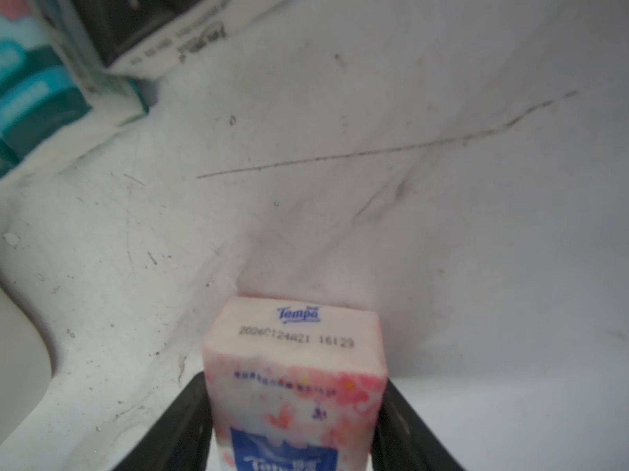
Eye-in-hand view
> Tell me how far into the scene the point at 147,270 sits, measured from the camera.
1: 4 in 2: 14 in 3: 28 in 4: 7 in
1
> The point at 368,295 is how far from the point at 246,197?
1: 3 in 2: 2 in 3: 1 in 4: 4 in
2
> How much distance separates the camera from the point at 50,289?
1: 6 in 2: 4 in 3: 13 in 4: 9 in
2
